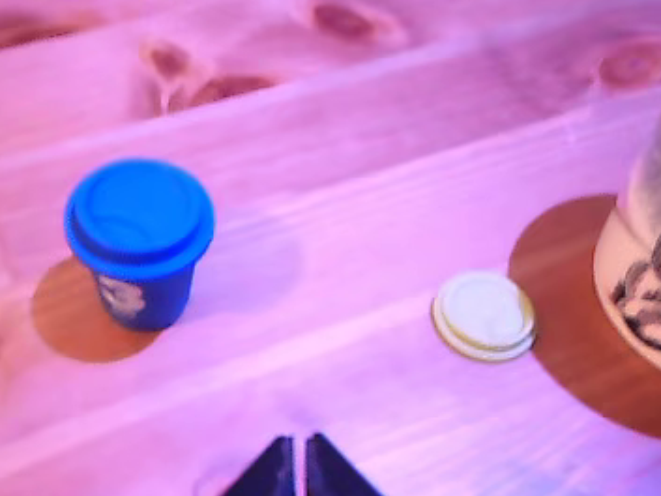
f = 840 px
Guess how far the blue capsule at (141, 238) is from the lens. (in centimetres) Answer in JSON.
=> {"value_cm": 20.3}
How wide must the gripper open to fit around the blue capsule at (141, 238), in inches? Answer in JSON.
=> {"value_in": 1.4}
